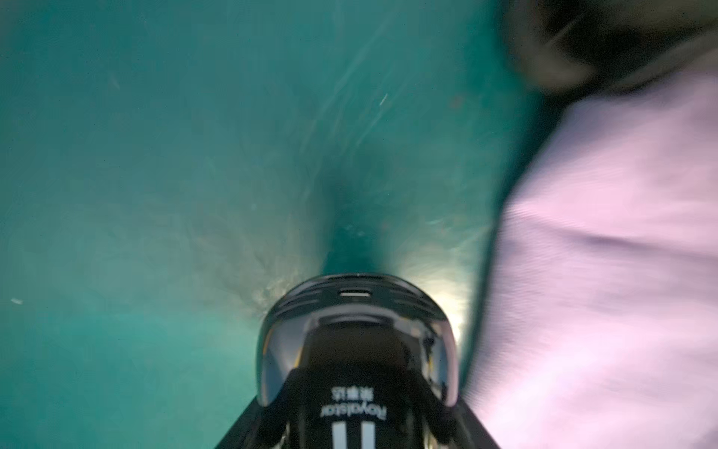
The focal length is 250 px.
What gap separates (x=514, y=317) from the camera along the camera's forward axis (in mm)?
118

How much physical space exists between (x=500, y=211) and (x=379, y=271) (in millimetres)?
64

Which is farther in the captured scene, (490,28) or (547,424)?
(547,424)

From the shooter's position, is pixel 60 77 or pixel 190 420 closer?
pixel 60 77

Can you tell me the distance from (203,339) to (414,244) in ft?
0.408

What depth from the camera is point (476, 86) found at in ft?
0.355

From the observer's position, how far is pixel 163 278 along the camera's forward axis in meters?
0.131

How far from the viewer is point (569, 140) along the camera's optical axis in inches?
3.78

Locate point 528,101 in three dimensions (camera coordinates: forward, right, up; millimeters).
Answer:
(109, 75, 55)

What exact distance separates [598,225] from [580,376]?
7.5 centimetres

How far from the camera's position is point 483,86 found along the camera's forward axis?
10.8 centimetres

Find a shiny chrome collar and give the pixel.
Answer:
(355, 341)

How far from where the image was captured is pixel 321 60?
106 mm

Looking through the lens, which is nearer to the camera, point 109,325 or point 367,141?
point 367,141

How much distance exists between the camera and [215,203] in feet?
0.394

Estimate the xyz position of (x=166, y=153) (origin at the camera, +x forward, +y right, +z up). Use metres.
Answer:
(0.115, -0.087, 0.036)

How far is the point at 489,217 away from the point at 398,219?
0.145ft

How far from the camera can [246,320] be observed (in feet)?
0.443
